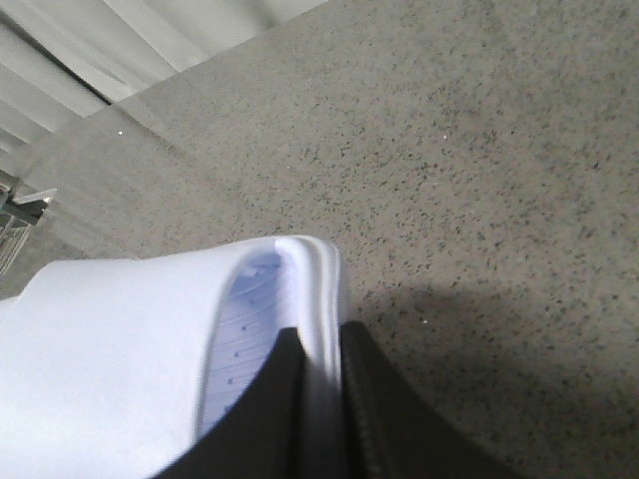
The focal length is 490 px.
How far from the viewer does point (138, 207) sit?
55.5cm

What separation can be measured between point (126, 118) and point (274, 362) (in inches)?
29.93

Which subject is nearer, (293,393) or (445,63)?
(293,393)

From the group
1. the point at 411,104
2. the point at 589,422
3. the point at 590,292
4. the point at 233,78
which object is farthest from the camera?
the point at 233,78

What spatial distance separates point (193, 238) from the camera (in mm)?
440

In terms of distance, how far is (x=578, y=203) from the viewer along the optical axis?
0.761 ft

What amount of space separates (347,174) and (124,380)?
9.50 inches

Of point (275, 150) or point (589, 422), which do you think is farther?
point (275, 150)

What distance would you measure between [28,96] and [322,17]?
2.262 ft

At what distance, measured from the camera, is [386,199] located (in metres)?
0.313

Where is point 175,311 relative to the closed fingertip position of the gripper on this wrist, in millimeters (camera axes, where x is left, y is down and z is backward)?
(44, -7, -28)

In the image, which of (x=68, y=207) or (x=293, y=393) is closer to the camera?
(x=293, y=393)

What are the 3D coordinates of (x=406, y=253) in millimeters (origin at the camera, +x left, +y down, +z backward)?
(-48, 14, -279)

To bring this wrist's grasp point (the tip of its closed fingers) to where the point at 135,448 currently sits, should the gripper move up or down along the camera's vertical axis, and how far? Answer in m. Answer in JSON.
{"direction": "down", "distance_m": 0.024}

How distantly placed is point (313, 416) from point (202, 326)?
0.057 metres

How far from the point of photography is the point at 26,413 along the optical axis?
0.466 ft

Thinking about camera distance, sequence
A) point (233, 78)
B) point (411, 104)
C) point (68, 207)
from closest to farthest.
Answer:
1. point (411, 104)
2. point (233, 78)
3. point (68, 207)

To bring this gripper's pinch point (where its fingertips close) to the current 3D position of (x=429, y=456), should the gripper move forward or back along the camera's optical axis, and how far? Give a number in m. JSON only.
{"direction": "back", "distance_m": 0.053}

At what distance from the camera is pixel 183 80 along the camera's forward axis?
0.689m

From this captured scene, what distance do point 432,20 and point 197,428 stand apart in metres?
0.359

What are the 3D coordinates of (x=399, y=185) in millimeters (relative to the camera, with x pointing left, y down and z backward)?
(-49, -28, -312)

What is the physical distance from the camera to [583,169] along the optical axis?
0.787 ft

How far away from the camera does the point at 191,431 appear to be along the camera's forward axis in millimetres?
123

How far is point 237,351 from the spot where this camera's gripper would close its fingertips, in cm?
4.4

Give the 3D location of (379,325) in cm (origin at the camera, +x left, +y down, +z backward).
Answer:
(-3.1, 5.2, -26.4)

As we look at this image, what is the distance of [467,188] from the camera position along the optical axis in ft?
0.908

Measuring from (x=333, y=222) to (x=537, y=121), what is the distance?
138mm
